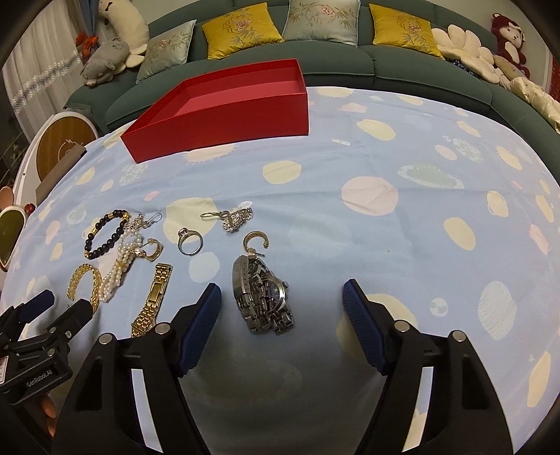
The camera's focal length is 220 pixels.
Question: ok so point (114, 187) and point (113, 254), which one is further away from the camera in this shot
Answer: point (114, 187)

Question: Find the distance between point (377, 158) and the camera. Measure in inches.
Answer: 7.3

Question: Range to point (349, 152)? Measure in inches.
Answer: 7.7

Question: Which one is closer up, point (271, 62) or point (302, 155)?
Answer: point (302, 155)

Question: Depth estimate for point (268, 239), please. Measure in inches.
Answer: 5.8

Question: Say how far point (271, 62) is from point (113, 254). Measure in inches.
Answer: 15.5

